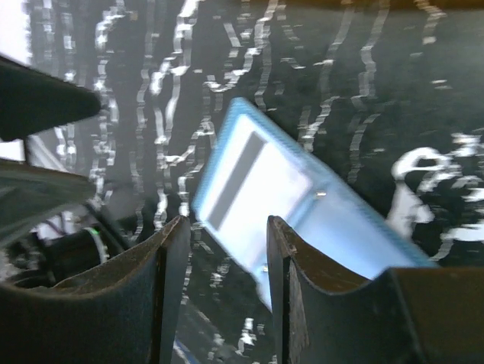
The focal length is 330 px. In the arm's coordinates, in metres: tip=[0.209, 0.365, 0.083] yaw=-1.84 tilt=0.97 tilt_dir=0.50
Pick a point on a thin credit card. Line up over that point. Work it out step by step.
Thin credit card: at (266, 180)
Spot straight below the gripper: (299, 197)
Gap right in the picture: about -0.022 m
Gap up in the picture: about 0.006 m
Picture right, in the arm's axes = (cos(yaw), sin(yaw)) = (cos(-1.84), sin(-1.84)) = (-0.266, -0.964)
Picture up, in the arm's axes = (-sin(yaw), cos(yaw)) = (0.964, -0.266)
Move = gap right * picture right + gap up * picture up = -0.022 * (-0.266, -0.964) + 0.006 * (0.964, -0.266) = (0.012, 0.020) m
New position = tip + move = (0.209, 0.365) + (0.012, 0.020) = (0.221, 0.385) m
Length of the move = sqrt(0.012^2 + 0.020^2) = 0.023 m
Already lined up (within 0.02 m)? 0.023 >= 0.02, so no
